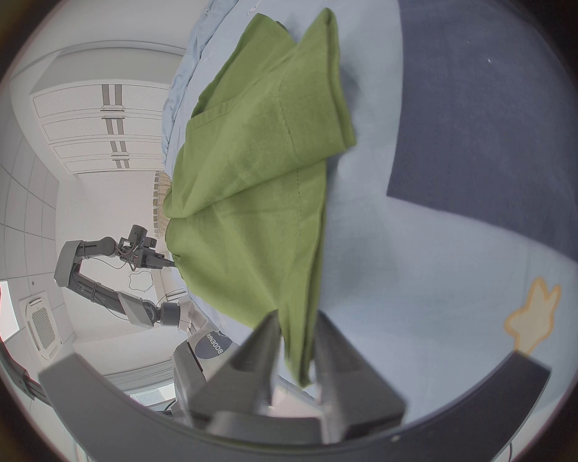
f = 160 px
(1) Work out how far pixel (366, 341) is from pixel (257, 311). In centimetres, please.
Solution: 9.2 cm
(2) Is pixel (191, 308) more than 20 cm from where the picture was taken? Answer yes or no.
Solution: Yes
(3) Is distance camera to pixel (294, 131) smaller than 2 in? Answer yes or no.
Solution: No
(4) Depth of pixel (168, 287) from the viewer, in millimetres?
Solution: 2319 mm
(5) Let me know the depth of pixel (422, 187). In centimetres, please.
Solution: 5.0 cm
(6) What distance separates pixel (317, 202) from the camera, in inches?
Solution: 3.3 in
